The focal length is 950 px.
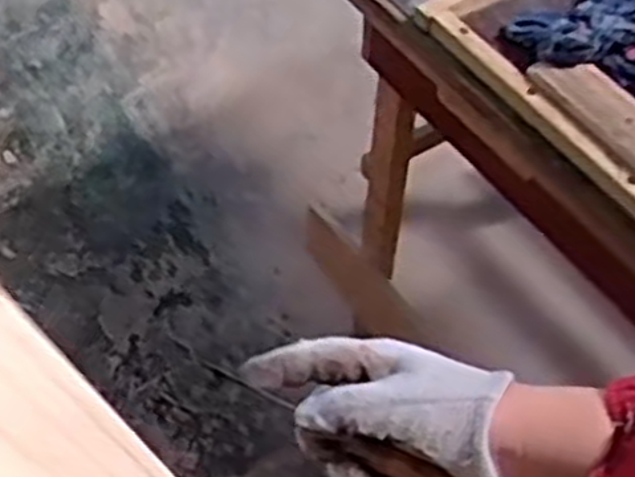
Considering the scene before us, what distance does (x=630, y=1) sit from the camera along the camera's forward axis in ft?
3.129

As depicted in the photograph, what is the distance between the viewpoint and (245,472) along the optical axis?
1.514 m

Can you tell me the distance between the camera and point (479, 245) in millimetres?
1736

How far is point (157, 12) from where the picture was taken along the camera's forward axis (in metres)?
2.119

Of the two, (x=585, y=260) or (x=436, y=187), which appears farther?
(x=436, y=187)

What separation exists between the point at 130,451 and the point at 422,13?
28.46 inches

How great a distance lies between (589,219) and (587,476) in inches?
18.67

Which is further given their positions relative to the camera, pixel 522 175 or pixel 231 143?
pixel 231 143

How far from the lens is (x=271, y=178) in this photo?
1846 mm

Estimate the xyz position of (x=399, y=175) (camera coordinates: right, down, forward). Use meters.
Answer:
(0.112, -0.087, 1.331)

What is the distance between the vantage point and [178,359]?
5.359 ft

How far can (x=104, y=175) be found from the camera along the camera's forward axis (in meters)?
1.875

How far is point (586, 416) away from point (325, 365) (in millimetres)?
137

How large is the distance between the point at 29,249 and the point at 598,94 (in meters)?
1.208

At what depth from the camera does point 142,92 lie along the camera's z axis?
1.973 meters

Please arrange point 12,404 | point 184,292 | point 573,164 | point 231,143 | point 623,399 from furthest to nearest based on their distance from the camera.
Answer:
1. point 231,143
2. point 184,292
3. point 573,164
4. point 623,399
5. point 12,404

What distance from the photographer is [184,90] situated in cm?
210.2

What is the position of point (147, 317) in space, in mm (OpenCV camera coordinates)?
(-302, 140, 1673)

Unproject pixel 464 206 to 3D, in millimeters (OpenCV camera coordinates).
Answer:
(264, -58, 1761)

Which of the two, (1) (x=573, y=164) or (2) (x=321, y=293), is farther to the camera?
(2) (x=321, y=293)

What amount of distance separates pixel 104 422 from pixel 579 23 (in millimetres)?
728

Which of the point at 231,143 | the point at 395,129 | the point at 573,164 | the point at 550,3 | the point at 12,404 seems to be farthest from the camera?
the point at 231,143

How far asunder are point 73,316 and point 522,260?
2.654ft
